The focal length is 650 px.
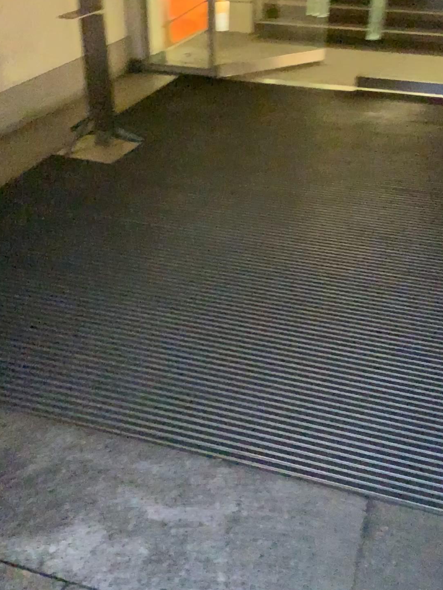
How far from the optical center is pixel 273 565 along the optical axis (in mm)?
1661

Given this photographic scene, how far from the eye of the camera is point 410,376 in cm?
229

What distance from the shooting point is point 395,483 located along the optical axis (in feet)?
6.16

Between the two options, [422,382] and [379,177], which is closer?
[422,382]

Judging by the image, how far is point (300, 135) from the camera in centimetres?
441

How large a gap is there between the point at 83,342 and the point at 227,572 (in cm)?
109

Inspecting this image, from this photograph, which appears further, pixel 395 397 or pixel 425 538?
pixel 395 397

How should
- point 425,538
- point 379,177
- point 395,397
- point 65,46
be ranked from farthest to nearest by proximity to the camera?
point 65,46, point 379,177, point 395,397, point 425,538

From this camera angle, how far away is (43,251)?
9.96 ft

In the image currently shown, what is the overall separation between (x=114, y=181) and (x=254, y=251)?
1118mm

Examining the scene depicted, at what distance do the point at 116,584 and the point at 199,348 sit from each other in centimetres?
97

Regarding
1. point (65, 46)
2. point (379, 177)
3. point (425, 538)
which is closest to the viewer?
point (425, 538)

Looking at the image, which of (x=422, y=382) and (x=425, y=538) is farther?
(x=422, y=382)

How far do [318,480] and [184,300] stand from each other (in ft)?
3.48

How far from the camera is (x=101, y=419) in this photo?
210 centimetres

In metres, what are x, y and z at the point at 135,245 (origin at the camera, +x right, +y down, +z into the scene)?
(-0.41, -0.24, 3.09)

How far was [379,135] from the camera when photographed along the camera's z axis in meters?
4.42

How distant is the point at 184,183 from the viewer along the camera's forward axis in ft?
12.2

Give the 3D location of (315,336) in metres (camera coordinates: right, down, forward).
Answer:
(0.36, 0.16, 2.49)

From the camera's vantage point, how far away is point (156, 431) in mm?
2062

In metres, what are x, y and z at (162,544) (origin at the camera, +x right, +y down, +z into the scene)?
(-0.15, 0.65, 1.72)

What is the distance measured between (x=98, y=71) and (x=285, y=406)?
2.81 meters

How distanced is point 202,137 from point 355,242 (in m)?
1.65
